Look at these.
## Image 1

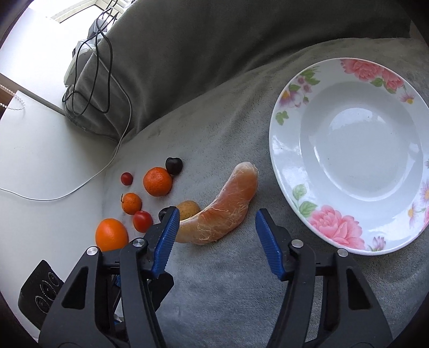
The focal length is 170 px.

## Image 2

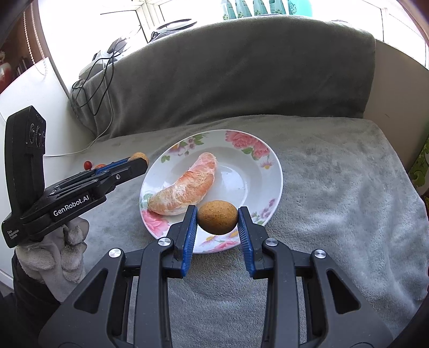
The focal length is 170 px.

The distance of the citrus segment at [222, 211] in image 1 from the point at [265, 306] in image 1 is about 10.0 cm.
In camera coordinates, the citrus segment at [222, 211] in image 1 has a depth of 13.8 cm.
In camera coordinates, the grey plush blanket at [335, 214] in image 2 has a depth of 14.6 cm.
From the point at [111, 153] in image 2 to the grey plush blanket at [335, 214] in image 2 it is 46.1 cm.
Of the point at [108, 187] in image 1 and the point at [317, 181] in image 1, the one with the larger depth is the point at [108, 187] in image 1.
